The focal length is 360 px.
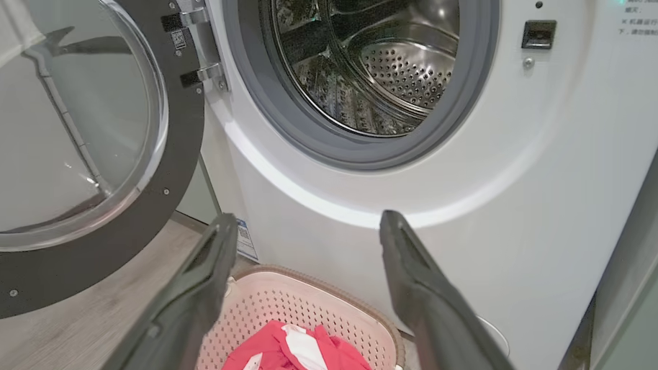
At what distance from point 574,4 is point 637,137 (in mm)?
112

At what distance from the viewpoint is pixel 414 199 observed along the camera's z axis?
0.456 m

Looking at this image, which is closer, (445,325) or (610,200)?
(445,325)

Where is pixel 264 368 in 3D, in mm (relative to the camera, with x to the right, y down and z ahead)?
(-93, 265, 514)

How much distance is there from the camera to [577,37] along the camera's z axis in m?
0.272

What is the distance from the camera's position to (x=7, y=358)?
63.7 cm

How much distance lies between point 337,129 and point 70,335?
0.675 m

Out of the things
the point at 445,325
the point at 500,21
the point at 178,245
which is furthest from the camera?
the point at 178,245

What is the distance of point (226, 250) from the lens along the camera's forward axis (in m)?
0.087

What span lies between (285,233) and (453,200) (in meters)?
0.316

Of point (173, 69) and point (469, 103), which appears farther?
point (173, 69)

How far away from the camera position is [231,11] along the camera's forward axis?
1.457ft

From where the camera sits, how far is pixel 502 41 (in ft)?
1.007

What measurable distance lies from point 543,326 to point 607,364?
0.254 ft

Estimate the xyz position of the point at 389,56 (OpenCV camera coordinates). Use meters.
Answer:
(0.130, -0.273, 0.749)

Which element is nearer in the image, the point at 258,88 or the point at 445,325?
the point at 445,325

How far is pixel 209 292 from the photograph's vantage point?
0.076 meters

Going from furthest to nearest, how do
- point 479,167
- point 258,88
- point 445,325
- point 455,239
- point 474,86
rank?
1. point 258,88
2. point 455,239
3. point 479,167
4. point 474,86
5. point 445,325

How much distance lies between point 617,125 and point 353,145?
0.935 ft

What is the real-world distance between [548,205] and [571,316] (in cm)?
14.7

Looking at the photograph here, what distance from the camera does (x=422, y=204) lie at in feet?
1.480

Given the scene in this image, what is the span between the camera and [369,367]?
532 millimetres

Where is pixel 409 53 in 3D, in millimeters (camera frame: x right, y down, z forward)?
(168, -273, 734)
